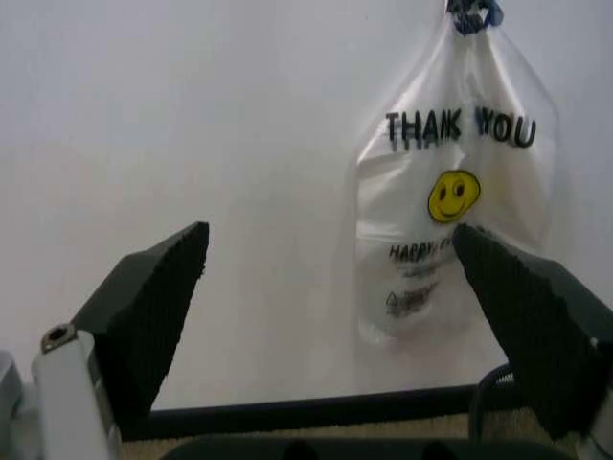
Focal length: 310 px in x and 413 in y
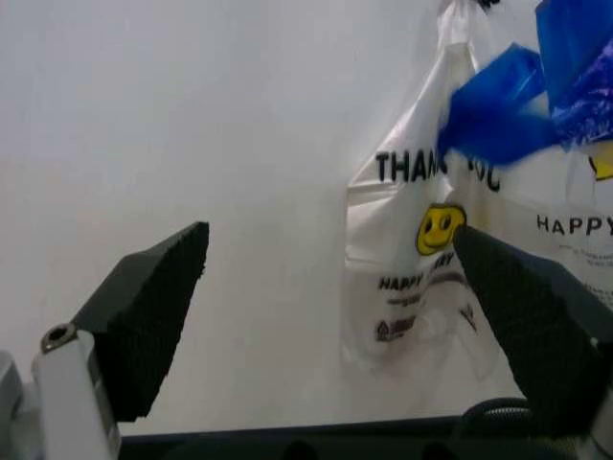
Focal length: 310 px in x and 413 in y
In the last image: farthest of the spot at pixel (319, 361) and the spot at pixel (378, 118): the spot at pixel (319, 361)
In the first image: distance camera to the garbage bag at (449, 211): 48.4 centimeters
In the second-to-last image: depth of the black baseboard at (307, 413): 60.0 centimeters
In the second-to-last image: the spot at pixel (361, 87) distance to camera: 45.1 centimeters
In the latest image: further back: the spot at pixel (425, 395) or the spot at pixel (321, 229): the spot at pixel (425, 395)
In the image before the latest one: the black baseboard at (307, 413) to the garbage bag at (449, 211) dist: 38.0 centimeters
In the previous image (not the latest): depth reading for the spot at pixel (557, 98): 47.3 centimeters
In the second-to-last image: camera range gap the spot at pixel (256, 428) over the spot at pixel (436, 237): 12.1 centimeters
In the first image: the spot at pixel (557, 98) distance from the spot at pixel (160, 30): 58.9 centimeters
